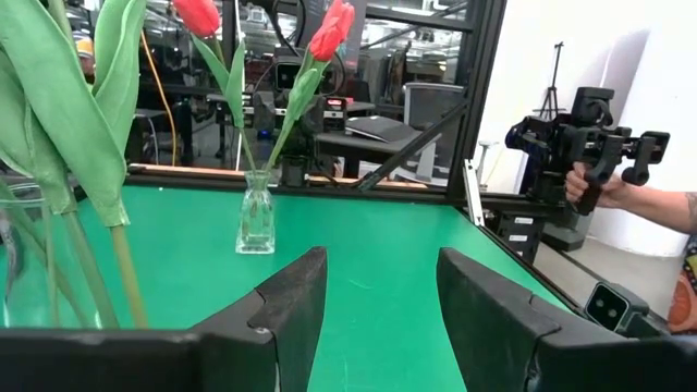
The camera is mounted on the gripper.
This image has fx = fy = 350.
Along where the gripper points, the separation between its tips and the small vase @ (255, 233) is 35 centimetres.
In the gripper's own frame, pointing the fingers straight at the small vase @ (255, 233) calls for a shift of 15 centimetres to the left and 16 centimetres down.
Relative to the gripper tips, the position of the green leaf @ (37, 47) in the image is higher.
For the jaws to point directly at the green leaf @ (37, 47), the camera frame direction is up.
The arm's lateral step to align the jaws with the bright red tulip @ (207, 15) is 15 centimetres to the left.
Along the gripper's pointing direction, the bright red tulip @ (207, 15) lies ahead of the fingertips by 28 centimetres.
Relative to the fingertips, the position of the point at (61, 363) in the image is lower.
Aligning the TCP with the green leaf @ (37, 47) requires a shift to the left.
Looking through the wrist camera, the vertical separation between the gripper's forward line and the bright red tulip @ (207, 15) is 11 centimetres up.
